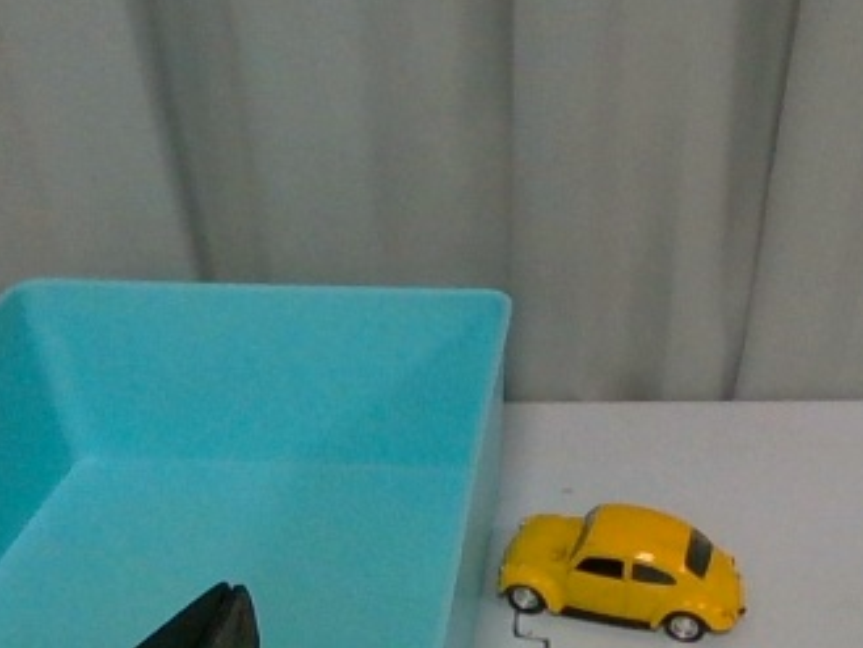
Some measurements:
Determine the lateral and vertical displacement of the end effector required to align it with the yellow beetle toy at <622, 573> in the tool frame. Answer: Right: 0.015 m, then down: 0.219 m
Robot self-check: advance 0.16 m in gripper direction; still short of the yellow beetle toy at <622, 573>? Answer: Yes
